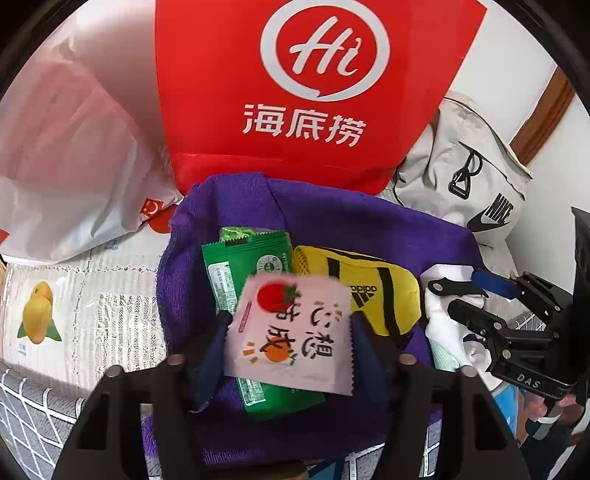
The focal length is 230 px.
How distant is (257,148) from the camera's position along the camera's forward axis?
0.559ft

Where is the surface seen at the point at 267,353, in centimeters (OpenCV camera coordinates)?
(-1.1, 4.5, 9.8)

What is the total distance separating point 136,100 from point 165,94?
0.04 m

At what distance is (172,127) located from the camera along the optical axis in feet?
0.46

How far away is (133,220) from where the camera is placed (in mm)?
167

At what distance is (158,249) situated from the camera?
0.571 ft

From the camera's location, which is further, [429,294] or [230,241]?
[429,294]

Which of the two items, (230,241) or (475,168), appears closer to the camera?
(230,241)

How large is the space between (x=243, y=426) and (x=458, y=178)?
0.32 metres

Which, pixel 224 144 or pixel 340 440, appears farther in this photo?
pixel 224 144

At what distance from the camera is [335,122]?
0.499ft

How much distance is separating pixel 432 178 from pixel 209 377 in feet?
0.93

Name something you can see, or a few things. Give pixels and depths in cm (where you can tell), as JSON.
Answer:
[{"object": "pink tissue packet", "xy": [291, 336], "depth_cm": 10.4}, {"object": "purple towel", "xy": [332, 222], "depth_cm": 21.6}, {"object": "green wipes packet", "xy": [236, 266], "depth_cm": 13.8}, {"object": "tablecloth", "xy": [74, 295]}, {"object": "white plastic bag", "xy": [74, 148]}, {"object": "red Haidilao bag", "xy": [306, 92], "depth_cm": 12.7}]

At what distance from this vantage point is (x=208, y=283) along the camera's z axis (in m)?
0.14

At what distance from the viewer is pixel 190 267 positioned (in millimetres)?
136

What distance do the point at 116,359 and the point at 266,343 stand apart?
0.435 feet

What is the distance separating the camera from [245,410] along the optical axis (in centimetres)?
12.6

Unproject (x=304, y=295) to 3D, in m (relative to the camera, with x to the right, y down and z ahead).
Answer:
(0.007, 0.020, 0.118)
